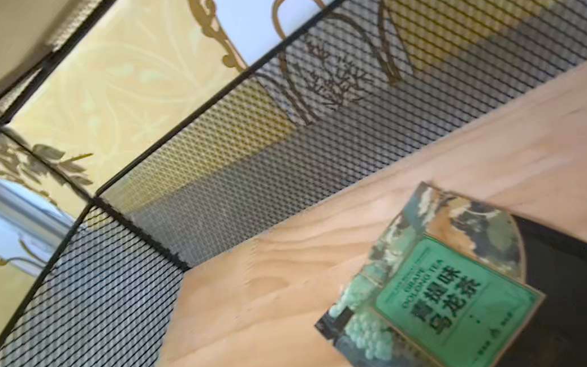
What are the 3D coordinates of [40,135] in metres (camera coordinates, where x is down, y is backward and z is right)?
(-0.055, -0.474, -0.311)

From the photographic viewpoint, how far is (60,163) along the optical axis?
0.50m

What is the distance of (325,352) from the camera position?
163 millimetres

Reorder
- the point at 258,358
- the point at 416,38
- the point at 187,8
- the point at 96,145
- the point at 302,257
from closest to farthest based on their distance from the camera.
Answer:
the point at 258,358
the point at 302,257
the point at 416,38
the point at 187,8
the point at 96,145

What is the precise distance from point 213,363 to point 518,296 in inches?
6.17

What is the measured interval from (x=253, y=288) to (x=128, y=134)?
290 millimetres

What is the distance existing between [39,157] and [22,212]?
0.13 meters

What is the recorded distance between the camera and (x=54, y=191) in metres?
0.56

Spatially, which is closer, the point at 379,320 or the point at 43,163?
the point at 379,320

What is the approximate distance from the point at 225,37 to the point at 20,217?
469mm

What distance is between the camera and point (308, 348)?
172 mm

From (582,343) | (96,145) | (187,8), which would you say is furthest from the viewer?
(96,145)

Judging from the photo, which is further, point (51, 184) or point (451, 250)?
point (51, 184)

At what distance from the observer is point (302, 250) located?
21.5 cm

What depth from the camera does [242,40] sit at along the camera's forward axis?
326mm

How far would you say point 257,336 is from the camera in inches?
7.81

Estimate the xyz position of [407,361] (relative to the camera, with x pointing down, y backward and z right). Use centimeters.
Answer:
(6.1, -13.7, 4.2)

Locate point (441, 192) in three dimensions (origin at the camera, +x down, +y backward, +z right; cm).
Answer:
(0.4, -17.4, 6.8)

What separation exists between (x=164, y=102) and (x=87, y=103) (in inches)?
3.80

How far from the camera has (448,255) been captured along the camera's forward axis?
0.500ft

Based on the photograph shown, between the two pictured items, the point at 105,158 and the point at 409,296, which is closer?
the point at 409,296

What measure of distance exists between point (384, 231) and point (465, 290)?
50 millimetres

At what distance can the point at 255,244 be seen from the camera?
0.818ft
